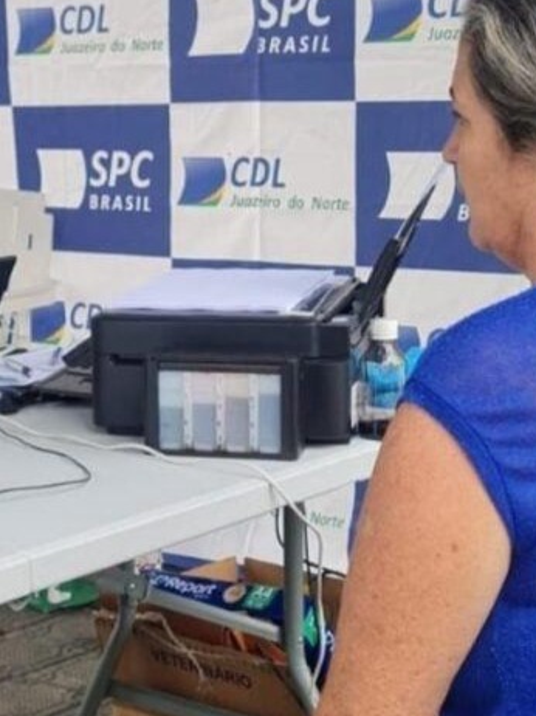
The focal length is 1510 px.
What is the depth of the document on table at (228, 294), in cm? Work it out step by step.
Edge pixels: (107, 309), (350, 280)
Actual size ~ 29.7 cm
Size in the image = sqrt((350 - 107)**2 + (309 - 280)**2) = 245 px
Depth = focal length * actual size / size in the image = 1510 * 29.7 / 245 = 183.0 cm
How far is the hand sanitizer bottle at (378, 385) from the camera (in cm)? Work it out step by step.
Edge pixels: (393, 319), (372, 438)
Actual size ~ 14.8 cm
Size in the image = sqrt((393 - 372)**2 + (438 - 319)**2) = 121 px
Depth = focal length * actual size / size in the image = 1510 * 14.8 / 121 = 184.7 cm
